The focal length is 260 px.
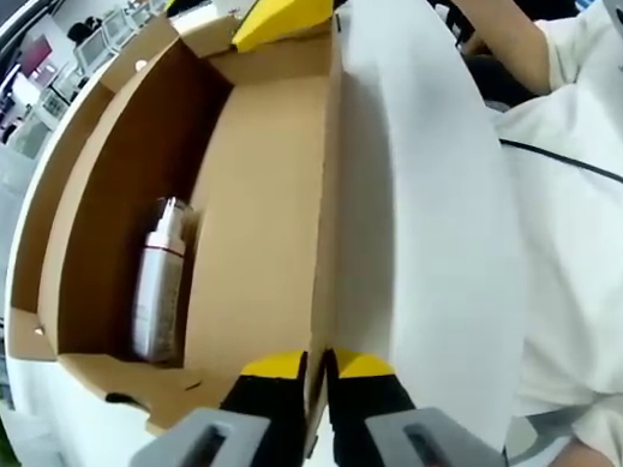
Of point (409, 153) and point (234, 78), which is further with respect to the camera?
point (234, 78)

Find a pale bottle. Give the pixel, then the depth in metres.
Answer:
(160, 280), 0.153 metres

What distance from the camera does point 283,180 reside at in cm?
18.9

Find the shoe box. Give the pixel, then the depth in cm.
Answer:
[270, 190], 18.8 cm

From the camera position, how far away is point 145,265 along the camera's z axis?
15.3cm

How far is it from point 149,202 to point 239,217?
7.8 centimetres

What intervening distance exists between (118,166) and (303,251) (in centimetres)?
15.0

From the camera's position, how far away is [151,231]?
6.68 inches

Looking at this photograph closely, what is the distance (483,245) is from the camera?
0.149m

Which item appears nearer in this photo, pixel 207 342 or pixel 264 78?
pixel 207 342

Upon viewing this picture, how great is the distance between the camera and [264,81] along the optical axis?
0.236m

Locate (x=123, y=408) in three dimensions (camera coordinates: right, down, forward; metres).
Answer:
(-0.185, 0.169, 0.149)

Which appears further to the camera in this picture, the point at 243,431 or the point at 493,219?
the point at 493,219

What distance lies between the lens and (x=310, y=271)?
164 mm

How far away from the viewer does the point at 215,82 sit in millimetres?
231

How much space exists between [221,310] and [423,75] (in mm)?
291

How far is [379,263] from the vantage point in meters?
0.160

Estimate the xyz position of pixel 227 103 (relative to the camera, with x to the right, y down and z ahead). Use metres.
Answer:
(-0.089, -0.139, 0.235)

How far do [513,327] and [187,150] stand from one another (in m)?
0.307
